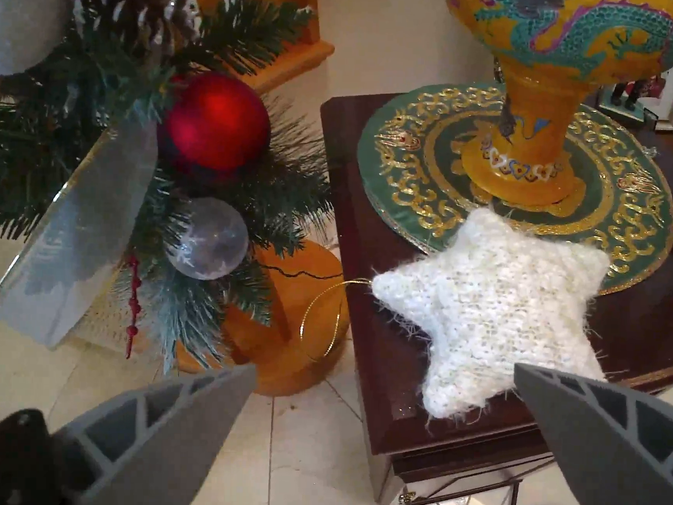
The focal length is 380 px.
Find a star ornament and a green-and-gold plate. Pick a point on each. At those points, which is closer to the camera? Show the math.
Star ornament: at (502, 298), depth ≈ 17.0 cm
Green-and-gold plate: at (418, 186), depth ≈ 27.8 cm
Comparison: 17.0 < 27.8
Closer to the camera: star ornament
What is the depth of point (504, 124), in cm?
26.3
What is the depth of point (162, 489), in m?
0.07
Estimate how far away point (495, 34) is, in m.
0.18
